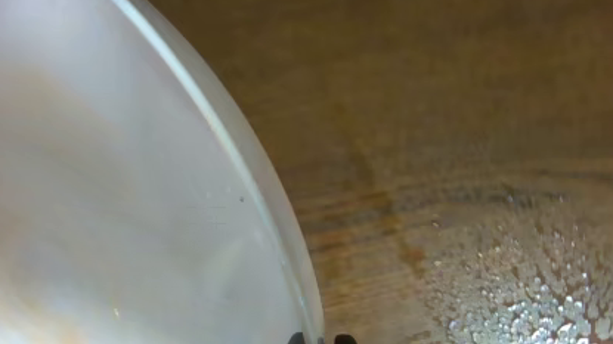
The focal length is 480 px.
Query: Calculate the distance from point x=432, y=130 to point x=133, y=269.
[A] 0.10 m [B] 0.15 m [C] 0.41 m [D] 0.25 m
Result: B
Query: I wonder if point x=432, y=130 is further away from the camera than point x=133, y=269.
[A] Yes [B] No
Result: A
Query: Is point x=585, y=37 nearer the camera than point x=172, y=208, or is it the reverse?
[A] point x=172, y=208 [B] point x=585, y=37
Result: A
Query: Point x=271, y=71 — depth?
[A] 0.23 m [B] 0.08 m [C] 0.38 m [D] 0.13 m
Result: A
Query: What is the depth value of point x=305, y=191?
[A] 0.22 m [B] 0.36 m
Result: A
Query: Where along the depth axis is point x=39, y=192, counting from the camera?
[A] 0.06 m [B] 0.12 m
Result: B
